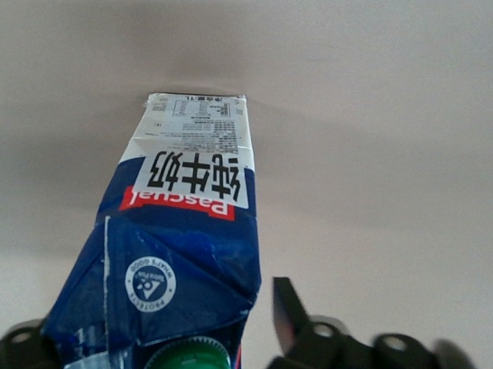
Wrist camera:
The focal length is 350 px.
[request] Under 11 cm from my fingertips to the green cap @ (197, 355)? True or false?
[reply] True
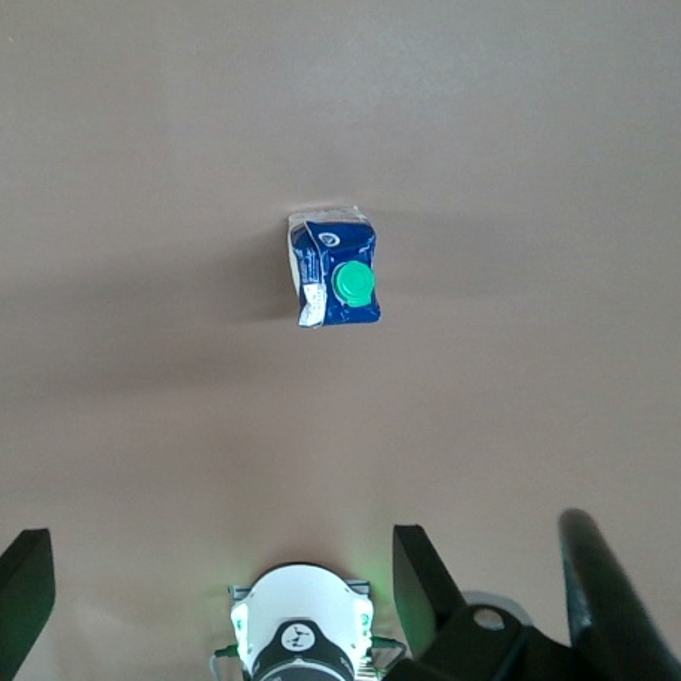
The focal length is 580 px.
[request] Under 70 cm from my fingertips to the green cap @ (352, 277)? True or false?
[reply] True
